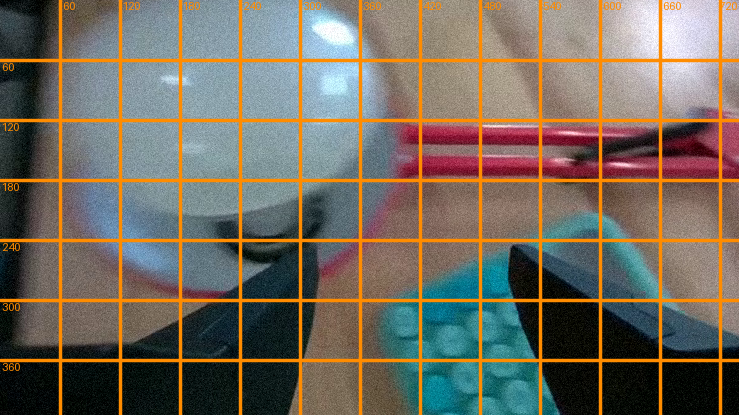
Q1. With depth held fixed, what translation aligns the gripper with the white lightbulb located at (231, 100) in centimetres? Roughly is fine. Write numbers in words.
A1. left: six centimetres, then up: four centimetres

